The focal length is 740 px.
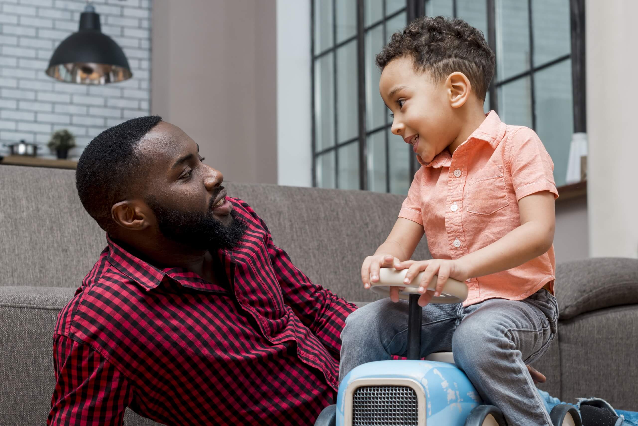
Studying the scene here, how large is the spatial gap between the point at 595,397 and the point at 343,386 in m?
1.06

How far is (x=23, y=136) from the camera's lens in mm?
5438

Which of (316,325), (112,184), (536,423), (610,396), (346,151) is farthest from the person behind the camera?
(346,151)

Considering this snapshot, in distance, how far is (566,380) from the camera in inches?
76.2

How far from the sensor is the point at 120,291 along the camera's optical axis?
121 centimetres

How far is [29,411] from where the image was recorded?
149cm

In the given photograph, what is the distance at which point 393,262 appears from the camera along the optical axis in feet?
3.36

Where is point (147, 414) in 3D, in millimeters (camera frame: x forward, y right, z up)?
(1294, -301, -354)

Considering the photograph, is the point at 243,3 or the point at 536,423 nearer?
the point at 536,423

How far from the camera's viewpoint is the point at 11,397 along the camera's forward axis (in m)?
1.48

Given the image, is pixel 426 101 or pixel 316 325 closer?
pixel 426 101

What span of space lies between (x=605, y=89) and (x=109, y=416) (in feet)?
7.01

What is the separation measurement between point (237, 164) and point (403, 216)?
4266 millimetres

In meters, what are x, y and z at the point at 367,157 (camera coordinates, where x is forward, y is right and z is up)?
(4.97, 0.33, 0.37)

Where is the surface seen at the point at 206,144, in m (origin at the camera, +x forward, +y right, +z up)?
(5.38, -0.83, 0.50)

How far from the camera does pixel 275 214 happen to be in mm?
2301

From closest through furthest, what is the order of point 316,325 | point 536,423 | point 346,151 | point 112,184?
1. point 536,423
2. point 112,184
3. point 316,325
4. point 346,151

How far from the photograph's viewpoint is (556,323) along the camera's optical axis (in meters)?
1.24

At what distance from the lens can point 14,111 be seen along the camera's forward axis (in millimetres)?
5414

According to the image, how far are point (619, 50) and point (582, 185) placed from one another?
0.63 meters

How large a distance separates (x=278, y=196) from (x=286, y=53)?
3249 millimetres

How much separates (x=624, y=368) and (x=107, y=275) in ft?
4.49

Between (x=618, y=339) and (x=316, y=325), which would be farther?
(x=618, y=339)
